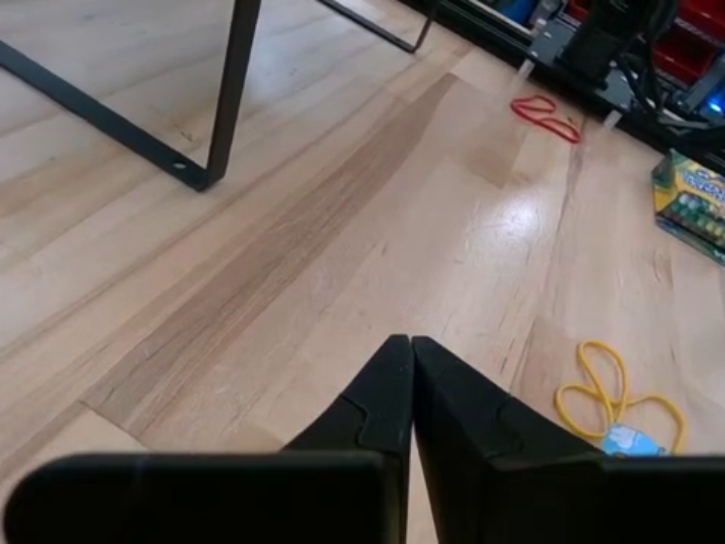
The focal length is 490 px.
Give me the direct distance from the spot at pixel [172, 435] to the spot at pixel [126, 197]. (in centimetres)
11.4
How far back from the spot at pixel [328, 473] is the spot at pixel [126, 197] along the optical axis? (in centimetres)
18.2
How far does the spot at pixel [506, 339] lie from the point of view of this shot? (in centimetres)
24.2
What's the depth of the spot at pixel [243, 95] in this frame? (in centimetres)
30.7
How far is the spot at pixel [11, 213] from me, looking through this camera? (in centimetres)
19.0
